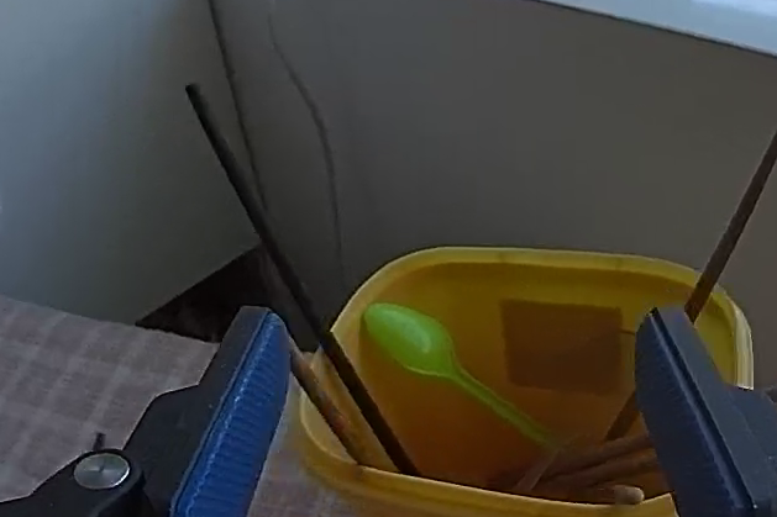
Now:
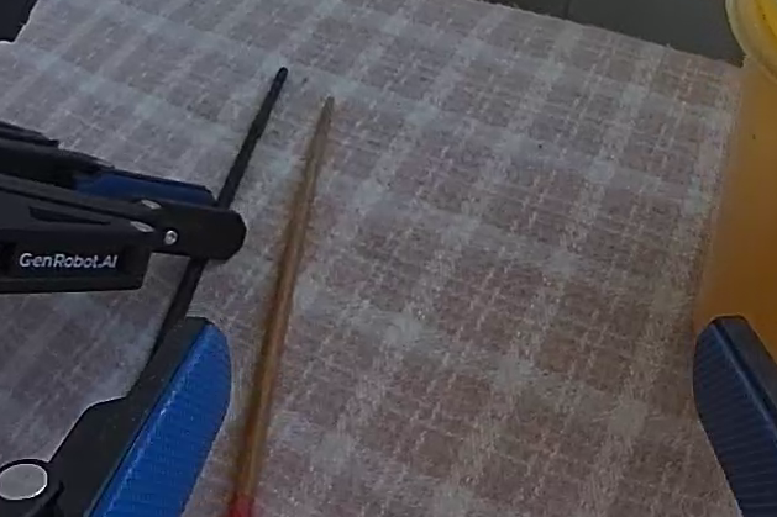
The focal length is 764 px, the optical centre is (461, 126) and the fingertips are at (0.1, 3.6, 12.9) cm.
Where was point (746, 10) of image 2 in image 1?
[293, 427]
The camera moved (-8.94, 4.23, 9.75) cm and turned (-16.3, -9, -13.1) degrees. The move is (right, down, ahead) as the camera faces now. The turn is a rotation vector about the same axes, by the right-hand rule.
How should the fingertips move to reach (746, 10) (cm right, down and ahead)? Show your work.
Match in image 1: (293, 427)
Lens distortion: too large to triangulate
Depth ≈ 15.6 cm
Right of the camera ≈ 6.2 cm
Down from the camera ≈ -2.5 cm
Offset = (right, down, depth) − fingertips = (6.2, -2.5, 15.6) − (0.1, 3.6, 12.9) = (6.1, -6.1, 2.7) cm
Is that point where the fingertips would close? no
